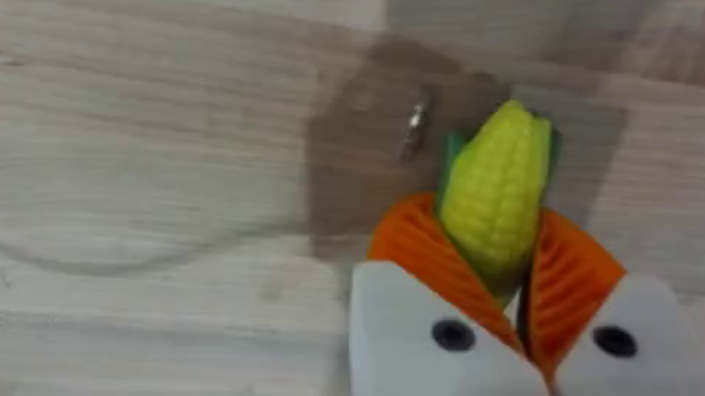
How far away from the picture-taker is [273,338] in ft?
0.747

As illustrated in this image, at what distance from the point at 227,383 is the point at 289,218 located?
9.4cm

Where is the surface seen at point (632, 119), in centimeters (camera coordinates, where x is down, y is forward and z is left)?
(-2.6, 18.7, -9.5)

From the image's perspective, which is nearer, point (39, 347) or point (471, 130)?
point (471, 130)

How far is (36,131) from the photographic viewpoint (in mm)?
172

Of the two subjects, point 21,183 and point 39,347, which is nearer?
point 21,183

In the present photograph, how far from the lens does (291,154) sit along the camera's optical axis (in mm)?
183

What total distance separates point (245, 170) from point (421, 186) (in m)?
0.062

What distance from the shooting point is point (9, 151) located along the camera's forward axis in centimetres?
17.4

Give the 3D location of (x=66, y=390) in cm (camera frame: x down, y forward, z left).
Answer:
(8.5, 23.4, 12.7)

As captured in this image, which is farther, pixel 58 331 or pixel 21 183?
pixel 58 331

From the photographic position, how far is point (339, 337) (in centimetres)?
23.0

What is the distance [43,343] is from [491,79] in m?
0.202

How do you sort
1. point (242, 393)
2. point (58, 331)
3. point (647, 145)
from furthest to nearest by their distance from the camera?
point (242, 393), point (58, 331), point (647, 145)

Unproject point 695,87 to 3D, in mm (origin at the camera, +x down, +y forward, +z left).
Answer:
(-36, 183, -112)

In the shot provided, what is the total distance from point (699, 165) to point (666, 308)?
89 millimetres

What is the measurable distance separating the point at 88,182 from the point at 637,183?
194mm

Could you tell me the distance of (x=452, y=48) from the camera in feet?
0.555

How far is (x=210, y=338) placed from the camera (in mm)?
225

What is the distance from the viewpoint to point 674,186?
0.666 feet

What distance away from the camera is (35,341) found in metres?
0.218

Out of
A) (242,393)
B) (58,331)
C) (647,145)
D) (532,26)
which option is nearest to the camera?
(532,26)

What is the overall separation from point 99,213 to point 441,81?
4.96 inches
